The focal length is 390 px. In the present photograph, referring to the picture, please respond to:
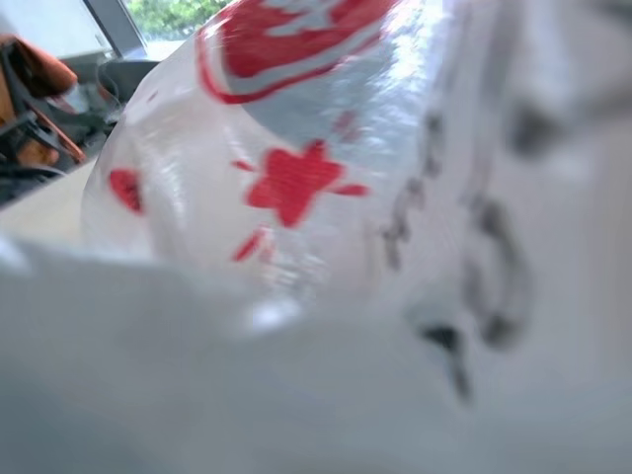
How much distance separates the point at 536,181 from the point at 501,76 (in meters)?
0.034

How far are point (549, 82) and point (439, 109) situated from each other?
31 millimetres

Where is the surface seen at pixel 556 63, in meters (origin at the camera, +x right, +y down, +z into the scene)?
(0.090, -0.064, 0.142)

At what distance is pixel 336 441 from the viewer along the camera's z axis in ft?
0.361

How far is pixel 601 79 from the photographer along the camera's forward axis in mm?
111

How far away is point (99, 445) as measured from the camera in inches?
4.96

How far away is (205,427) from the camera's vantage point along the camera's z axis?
0.408 feet

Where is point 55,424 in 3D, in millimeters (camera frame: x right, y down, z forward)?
(-90, 66, 136)

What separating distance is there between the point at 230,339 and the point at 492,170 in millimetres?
104

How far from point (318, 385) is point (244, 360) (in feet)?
0.093

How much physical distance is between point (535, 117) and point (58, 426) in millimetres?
186

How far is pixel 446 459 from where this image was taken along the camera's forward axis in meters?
0.108

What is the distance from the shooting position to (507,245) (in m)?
0.115

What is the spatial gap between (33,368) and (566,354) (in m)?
0.195

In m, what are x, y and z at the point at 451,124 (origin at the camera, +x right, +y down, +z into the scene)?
(0.045, -0.036, 0.124)

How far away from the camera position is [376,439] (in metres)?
0.108

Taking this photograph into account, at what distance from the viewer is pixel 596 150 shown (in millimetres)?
108

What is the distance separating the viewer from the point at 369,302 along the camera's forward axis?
126 millimetres
